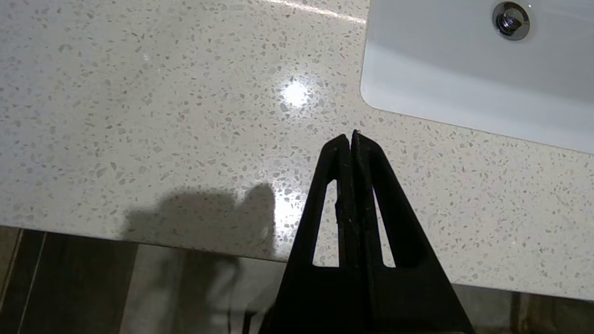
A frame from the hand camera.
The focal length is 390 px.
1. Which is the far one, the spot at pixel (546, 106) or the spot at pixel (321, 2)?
Between the spot at pixel (321, 2) and the spot at pixel (546, 106), the one that lies farther from the camera is the spot at pixel (546, 106).
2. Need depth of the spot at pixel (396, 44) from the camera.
The camera is separated from the spot at pixel (396, 44) by 47.7 cm.
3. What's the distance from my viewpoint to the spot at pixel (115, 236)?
The depth of the spot at pixel (115, 236) is 27.1 cm.
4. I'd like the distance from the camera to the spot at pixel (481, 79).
The spot at pixel (481, 79) is at a depth of 49.2 cm.
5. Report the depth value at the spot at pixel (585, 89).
From the lens, the spot at pixel (585, 89) is about 50.5 cm away.
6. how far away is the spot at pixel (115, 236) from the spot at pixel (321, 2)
The segment joining the spot at pixel (321, 2) and the spot at pixel (115, 236) has a length of 23.8 cm.
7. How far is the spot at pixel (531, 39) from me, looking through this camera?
The camera is separated from the spot at pixel (531, 39) by 51.5 cm.
